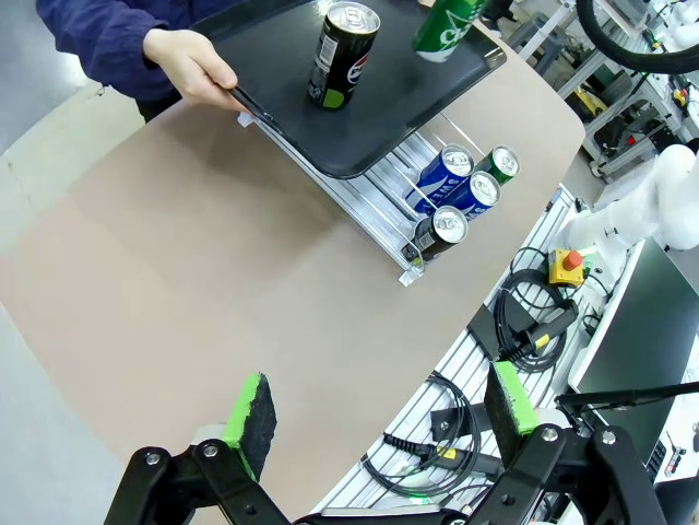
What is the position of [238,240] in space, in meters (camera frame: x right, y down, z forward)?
(-0.157, -0.037, 0.548)

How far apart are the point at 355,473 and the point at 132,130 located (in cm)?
155.4

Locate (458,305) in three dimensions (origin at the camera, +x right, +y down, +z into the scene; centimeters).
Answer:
(17.5, 6.3, 61.6)

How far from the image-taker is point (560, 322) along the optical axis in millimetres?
785

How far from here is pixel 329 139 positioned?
442 mm

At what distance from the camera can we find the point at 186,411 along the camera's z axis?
0.468 meters

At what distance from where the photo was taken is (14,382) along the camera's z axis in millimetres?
980

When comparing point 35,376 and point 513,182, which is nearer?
point 513,182

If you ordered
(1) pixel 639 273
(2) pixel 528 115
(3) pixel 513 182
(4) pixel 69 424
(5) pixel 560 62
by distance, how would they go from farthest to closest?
(5) pixel 560 62
(4) pixel 69 424
(1) pixel 639 273
(2) pixel 528 115
(3) pixel 513 182

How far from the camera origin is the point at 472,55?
534 mm

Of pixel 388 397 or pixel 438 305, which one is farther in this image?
pixel 438 305

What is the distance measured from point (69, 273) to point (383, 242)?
47.4cm

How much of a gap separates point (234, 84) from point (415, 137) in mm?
368

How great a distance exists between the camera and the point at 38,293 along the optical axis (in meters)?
0.446

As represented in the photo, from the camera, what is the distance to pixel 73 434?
1.009 m

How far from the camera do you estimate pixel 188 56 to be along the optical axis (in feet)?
1.275

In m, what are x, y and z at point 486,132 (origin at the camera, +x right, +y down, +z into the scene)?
(0.279, -0.270, 0.740)

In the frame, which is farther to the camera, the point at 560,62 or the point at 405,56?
the point at 560,62

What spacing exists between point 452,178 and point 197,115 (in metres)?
0.413

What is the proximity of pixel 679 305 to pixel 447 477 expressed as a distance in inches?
35.32

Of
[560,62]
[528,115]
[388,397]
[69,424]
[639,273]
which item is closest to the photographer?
[388,397]

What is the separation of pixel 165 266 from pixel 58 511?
119.5 centimetres

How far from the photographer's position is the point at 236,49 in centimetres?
45.2
